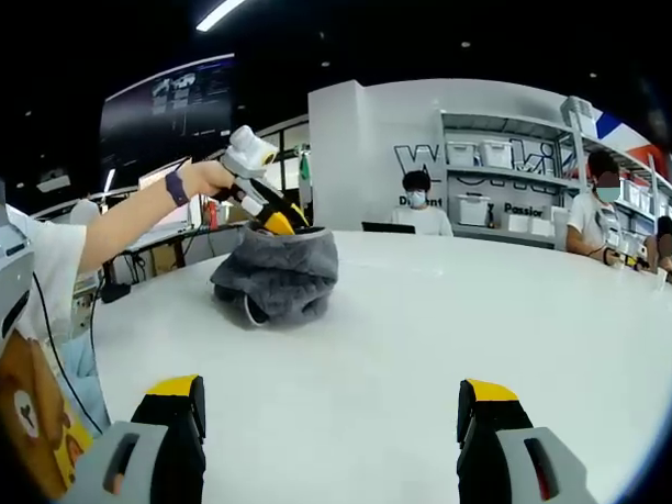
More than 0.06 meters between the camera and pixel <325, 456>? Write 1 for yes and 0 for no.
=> 1
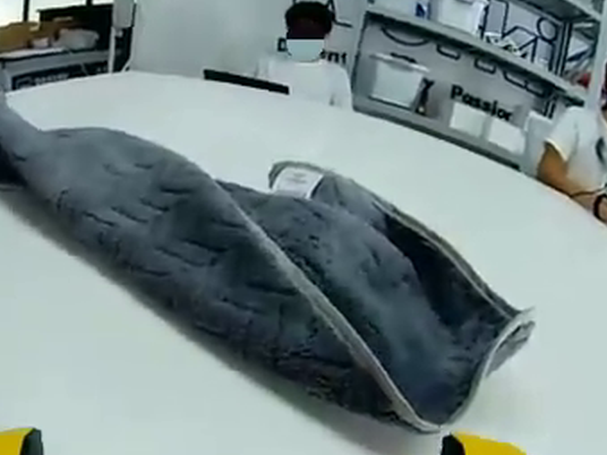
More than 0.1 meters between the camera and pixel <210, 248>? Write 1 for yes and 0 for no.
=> 1
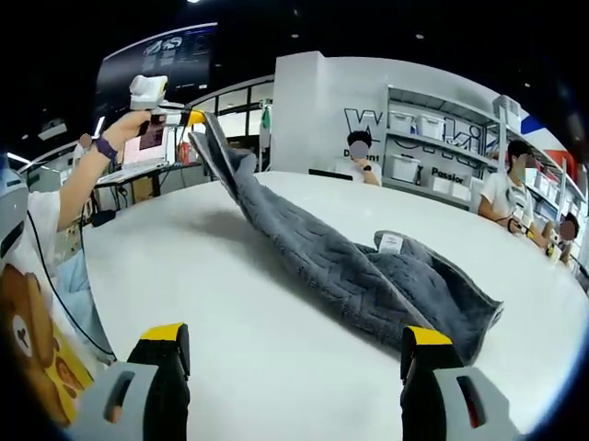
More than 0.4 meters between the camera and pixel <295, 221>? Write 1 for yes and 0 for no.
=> 0
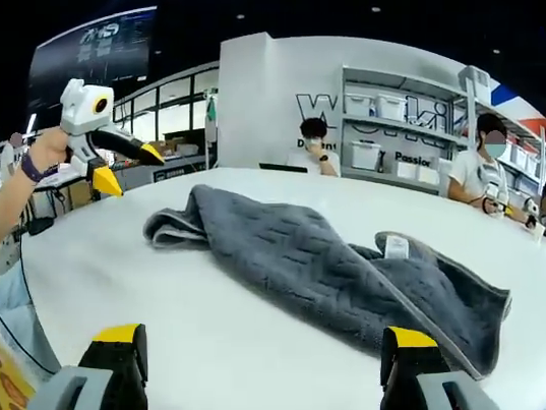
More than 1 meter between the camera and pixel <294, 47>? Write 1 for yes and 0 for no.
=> 1
